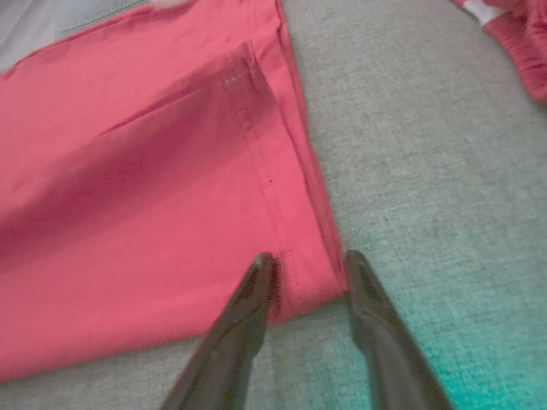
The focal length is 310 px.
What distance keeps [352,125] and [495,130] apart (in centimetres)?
5.1

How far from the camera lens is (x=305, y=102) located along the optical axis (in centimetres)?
13.9

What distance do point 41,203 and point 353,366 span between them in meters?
0.135

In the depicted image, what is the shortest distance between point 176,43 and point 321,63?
0.326 ft

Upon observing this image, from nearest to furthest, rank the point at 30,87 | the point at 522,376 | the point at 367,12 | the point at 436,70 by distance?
the point at 522,376
the point at 436,70
the point at 367,12
the point at 30,87

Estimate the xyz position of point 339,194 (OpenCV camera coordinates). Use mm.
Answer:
(23, -4, 109)

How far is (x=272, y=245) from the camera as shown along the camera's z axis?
10.7cm

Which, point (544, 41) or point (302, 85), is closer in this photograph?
point (544, 41)

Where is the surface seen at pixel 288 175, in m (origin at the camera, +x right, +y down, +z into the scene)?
(0.006, -0.011, 0.120)

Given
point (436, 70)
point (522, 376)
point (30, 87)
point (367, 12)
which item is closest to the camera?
point (522, 376)

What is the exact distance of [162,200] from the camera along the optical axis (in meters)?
0.133

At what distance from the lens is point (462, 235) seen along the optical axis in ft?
0.296

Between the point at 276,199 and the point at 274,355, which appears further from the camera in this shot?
the point at 276,199

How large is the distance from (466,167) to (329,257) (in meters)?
0.056

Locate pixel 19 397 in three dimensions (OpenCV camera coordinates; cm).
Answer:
(-8.6, 6.5, 10.3)

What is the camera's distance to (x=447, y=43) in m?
0.137

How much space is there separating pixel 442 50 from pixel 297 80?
0.215ft

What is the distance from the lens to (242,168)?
0.423ft

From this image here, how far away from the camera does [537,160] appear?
3.78 inches

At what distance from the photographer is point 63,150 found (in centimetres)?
17.2

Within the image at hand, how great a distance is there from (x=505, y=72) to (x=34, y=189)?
0.640ft

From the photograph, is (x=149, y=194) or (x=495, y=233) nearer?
(x=495, y=233)

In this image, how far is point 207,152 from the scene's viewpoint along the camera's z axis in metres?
0.135
